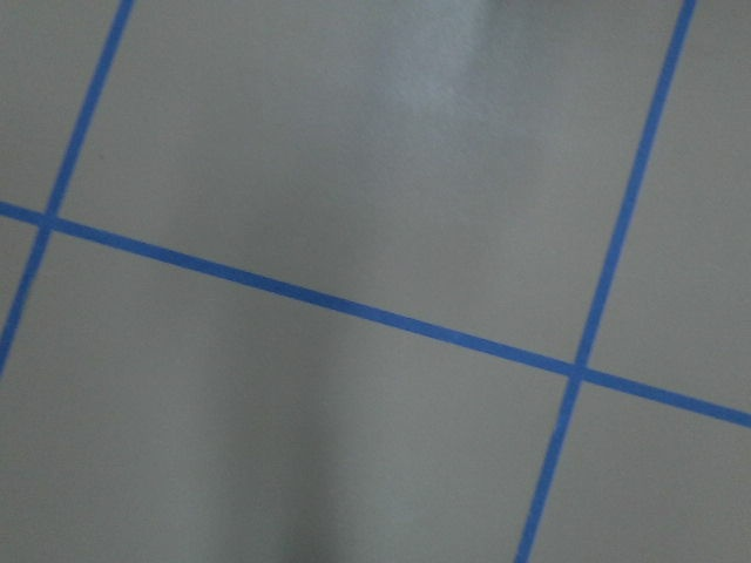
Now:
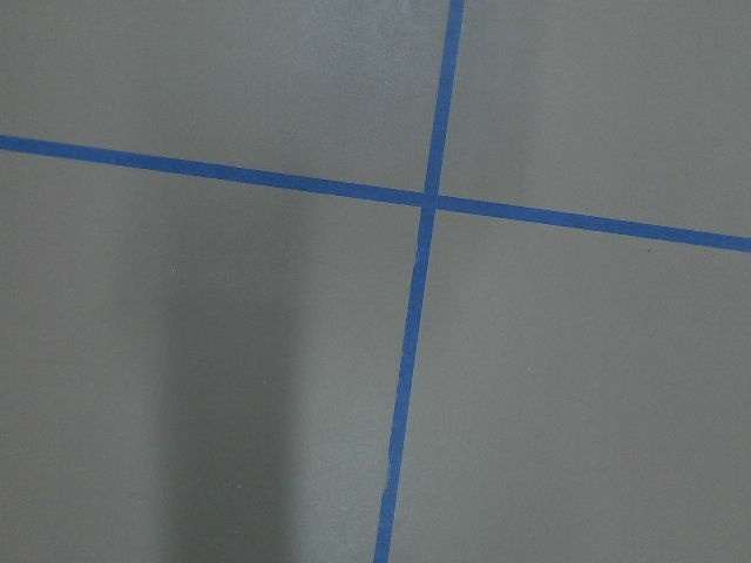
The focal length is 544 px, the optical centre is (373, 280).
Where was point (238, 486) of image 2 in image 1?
out of view
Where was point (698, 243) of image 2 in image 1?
out of view
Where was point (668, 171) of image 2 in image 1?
out of view
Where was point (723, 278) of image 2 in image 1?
out of view
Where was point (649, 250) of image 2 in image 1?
out of view
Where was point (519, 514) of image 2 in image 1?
out of view
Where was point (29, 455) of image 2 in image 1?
out of view
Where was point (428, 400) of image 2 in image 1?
out of view
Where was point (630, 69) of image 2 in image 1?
out of view
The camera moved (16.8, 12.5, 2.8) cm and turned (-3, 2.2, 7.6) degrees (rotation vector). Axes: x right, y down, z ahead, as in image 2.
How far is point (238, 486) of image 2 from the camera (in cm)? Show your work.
Match in image 1: out of view, so can't triangulate
Depth by eye: about 38.4 cm
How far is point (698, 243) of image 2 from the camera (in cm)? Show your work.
Match in image 1: out of view, so can't triangulate
Depth by eye: about 40.3 cm
